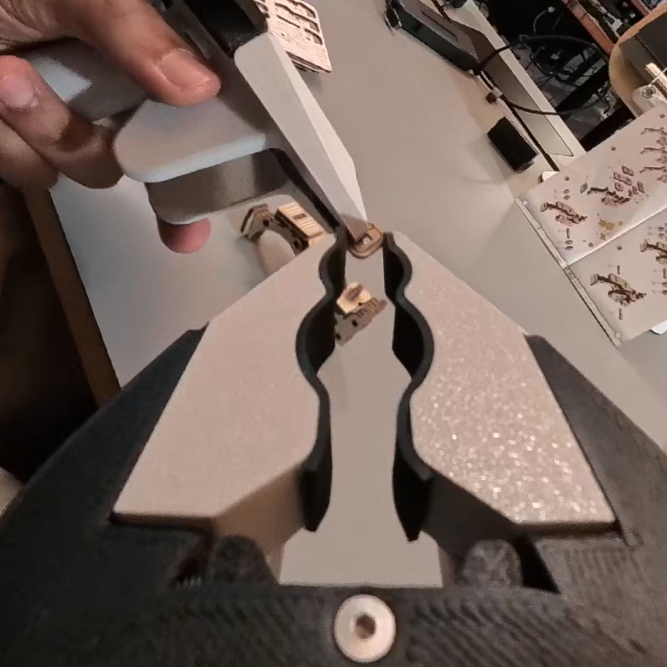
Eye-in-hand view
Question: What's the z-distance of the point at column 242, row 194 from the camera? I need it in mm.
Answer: Close to 171 mm.

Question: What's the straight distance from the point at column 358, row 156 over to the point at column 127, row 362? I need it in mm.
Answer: 245 mm or so.

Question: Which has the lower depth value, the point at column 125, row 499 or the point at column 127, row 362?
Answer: the point at column 125, row 499

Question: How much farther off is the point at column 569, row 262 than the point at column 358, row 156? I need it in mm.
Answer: Close to 98 mm.

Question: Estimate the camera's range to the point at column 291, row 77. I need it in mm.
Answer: Roughly 140 mm from the viewpoint.

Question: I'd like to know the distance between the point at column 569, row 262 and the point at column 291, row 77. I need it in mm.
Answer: Straight line: 416 mm.

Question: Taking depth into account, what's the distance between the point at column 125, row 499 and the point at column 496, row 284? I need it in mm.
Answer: About 371 mm, straight-line.

